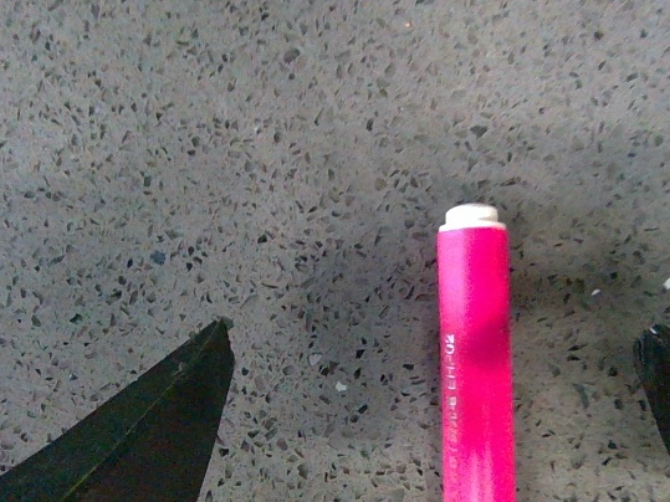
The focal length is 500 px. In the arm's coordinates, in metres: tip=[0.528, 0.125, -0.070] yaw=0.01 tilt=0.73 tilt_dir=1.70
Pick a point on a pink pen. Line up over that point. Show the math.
Pink pen: pixel (479, 481)
Spot straight below the gripper: (425, 337)
Offset right in the picture ~ 0.012 m
Offset up in the picture ~ -0.028 m
Picture right, in the arm's axes = (cos(yaw), sin(yaw)) = (cos(0.01), sin(0.01)) = (1.000, 0.010)
Picture up, in the arm's axes = (-sin(yaw), cos(yaw)) = (-0.010, 1.000)
Move = offset right * picture right + offset up * picture up = 0.012 * (1.000, 0.010) + (-0.028) * (-0.010, 1.000) = (0.012, -0.028) m
Target = tip + move = (0.528, 0.125) + (0.012, -0.028) = (0.540, 0.097) m
Distance to move = sqrt(0.012**2 + (-0.028)**2) = 0.030 m
Lined up before moving (within 0.02 m)? 0.030 >= 0.02, so no
